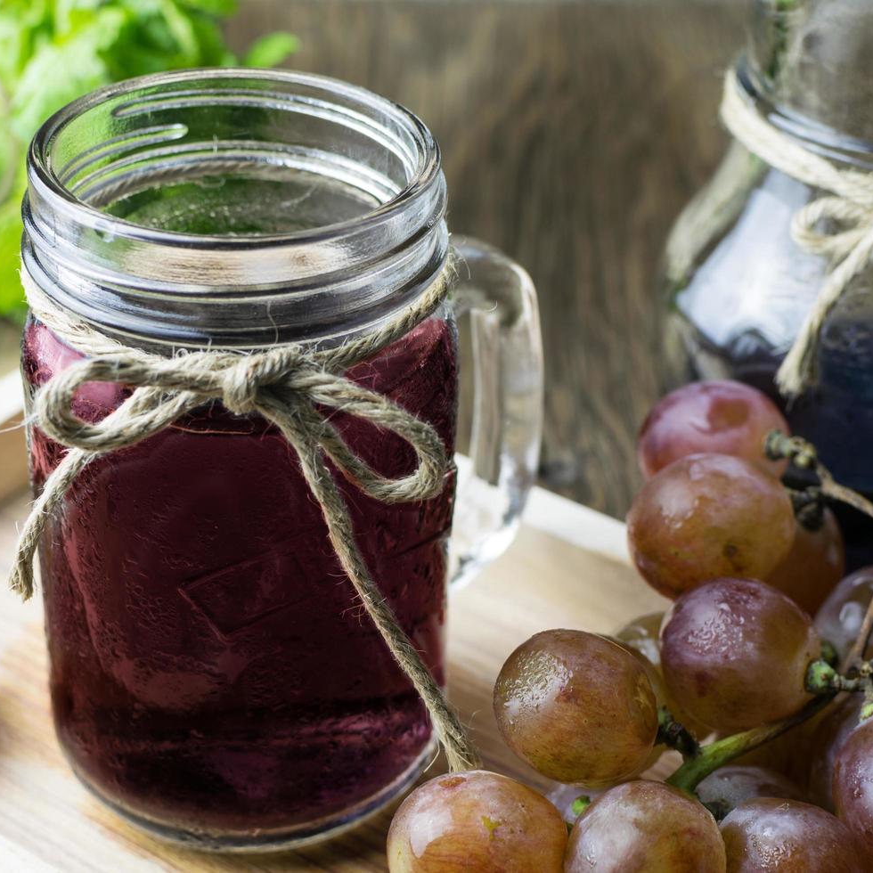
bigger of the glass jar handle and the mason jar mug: mason jar mug
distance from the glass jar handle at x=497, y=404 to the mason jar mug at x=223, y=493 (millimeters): 92
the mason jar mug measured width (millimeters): 84
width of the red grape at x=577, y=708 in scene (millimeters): 24
